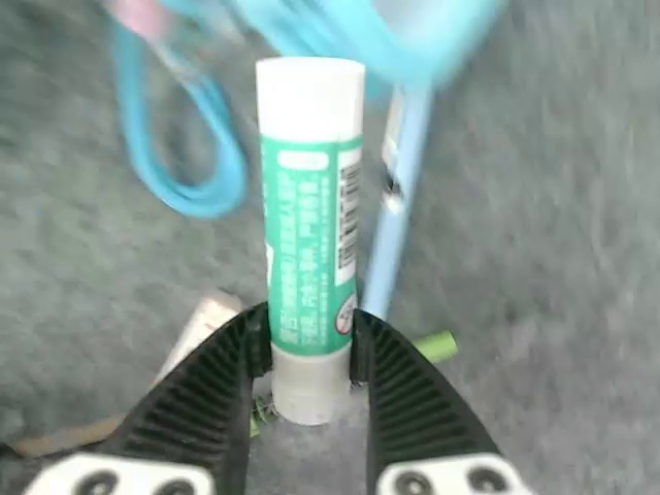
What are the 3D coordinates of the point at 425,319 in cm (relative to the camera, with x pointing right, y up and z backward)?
(4.1, -3.4, -22.1)

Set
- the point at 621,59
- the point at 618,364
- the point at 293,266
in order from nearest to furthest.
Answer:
the point at 293,266
the point at 621,59
the point at 618,364

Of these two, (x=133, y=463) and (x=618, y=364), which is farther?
(x=618, y=364)

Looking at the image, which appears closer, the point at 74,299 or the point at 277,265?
the point at 277,265

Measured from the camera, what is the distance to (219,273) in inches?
8.06

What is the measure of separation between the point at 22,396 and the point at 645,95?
1.017 feet

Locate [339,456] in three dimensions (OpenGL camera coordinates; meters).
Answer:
(0.000, -0.102, -0.229)

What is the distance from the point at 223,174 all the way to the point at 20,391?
13.3cm

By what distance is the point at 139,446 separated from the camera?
7.9 cm

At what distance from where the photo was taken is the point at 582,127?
210mm

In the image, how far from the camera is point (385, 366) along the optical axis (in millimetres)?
106

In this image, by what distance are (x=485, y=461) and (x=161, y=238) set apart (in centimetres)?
16.2

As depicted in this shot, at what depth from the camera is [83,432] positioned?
0.213m

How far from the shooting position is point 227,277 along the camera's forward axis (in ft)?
0.674

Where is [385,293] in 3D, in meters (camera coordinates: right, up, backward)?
(0.021, -0.021, -0.213)

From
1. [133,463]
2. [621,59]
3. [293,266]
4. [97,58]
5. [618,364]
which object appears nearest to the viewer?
[133,463]

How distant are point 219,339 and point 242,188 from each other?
9.9 centimetres

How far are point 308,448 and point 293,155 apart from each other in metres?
0.175

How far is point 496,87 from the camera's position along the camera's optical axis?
0.201 metres

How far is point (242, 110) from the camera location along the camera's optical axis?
7.51 inches

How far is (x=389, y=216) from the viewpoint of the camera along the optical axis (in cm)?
20.7
